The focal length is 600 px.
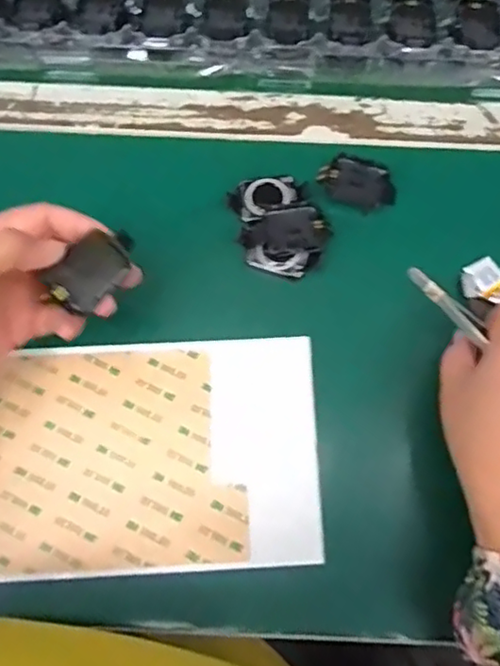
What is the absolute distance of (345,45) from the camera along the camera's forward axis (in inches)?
15.92

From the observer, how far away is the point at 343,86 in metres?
0.427

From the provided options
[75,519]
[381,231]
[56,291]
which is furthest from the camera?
[381,231]

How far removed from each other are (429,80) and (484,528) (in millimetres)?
300

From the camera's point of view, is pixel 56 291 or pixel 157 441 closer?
pixel 56 291

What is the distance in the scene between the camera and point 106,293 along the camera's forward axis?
0.323 meters

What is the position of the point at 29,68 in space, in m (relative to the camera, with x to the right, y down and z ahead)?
(-0.163, -0.195, 0.427)

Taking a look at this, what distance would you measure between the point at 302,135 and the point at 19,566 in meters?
0.315

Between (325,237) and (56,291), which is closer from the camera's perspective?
(56,291)

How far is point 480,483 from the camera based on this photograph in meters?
0.307

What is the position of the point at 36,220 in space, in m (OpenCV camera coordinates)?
(-0.112, -0.060, 0.315)

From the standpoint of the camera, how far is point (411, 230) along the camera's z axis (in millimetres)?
397

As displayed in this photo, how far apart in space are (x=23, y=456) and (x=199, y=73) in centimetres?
27.8

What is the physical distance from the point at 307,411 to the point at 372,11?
0.288 metres

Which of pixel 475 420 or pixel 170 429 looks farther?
pixel 170 429

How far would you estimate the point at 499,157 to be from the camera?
403 mm

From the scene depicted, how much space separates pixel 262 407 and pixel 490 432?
0.130 m

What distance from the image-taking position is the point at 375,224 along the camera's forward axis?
1.316 ft

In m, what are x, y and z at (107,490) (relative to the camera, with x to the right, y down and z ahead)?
(-0.080, 0.086, 0.367)

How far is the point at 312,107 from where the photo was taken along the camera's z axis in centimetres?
42.2

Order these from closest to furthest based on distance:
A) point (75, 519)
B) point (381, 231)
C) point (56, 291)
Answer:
1. point (56, 291)
2. point (75, 519)
3. point (381, 231)

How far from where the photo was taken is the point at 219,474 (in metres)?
0.368

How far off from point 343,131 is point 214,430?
224 millimetres
